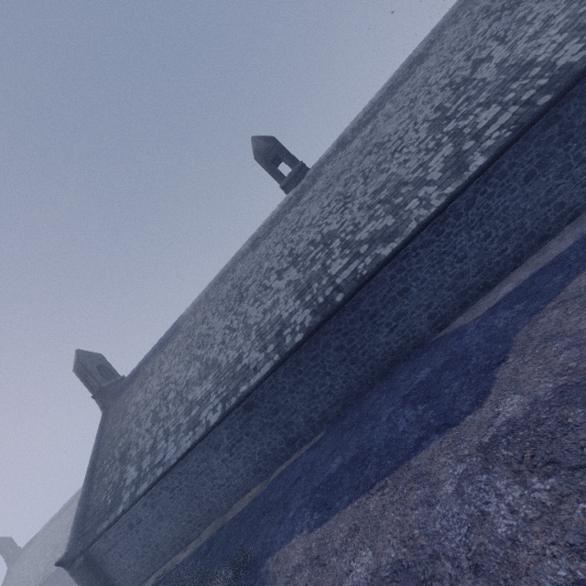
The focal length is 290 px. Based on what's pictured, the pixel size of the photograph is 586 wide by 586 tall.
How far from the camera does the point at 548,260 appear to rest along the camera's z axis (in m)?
7.56

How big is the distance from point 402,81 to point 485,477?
16748 millimetres

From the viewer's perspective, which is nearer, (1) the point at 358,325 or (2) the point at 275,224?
(1) the point at 358,325

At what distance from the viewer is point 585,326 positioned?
473 cm

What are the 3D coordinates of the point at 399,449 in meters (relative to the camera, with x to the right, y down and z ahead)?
(2.18, 3.19, 6.00)

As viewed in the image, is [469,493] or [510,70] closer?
[469,493]

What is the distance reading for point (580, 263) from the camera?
249 inches

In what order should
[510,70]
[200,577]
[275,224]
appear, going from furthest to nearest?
1. [275,224]
2. [510,70]
3. [200,577]

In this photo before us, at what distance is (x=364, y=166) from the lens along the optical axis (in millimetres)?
12984

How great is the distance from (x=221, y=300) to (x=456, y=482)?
45.0 ft

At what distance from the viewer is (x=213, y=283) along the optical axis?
1798 centimetres

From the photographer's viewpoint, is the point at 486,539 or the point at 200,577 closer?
the point at 486,539

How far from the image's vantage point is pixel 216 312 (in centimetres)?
1579

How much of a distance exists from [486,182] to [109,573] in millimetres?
22130

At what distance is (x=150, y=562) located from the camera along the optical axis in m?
12.9

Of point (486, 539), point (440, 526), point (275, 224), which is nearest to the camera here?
point (486, 539)

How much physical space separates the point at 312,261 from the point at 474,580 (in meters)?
9.97

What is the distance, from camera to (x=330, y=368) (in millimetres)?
10258

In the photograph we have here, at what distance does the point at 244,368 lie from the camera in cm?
1166

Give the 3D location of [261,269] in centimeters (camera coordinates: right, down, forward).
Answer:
(-159, -118, 1476)

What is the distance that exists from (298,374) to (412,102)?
1252cm

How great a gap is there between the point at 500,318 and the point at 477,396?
2667 mm

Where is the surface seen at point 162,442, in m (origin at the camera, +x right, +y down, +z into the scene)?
(-5.89, 6.76, 13.23)
